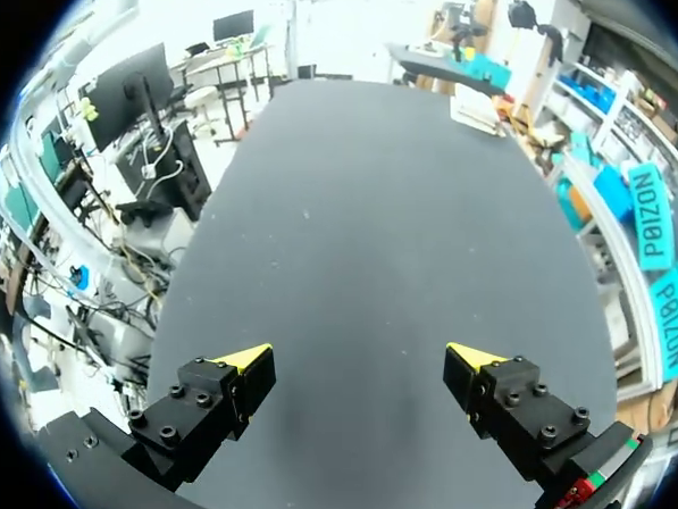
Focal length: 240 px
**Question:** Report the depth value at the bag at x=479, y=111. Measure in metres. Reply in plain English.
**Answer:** The bag at x=479, y=111 is at a depth of 0.476 m.

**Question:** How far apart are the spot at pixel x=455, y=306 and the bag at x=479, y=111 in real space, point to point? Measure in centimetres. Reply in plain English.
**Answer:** The straight-line distance between the spot at pixel x=455, y=306 and the bag at x=479, y=111 is 54.9 cm.

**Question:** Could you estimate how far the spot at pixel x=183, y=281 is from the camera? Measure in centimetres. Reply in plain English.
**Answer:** Looking through the camera, the spot at pixel x=183, y=281 is about 25.1 cm away.

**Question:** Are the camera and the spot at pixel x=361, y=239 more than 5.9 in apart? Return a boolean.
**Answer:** True

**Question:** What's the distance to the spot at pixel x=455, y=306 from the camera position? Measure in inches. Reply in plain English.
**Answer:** The spot at pixel x=455, y=306 has a depth from the camera of 9.6 in.

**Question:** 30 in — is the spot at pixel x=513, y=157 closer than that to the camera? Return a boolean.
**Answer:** True

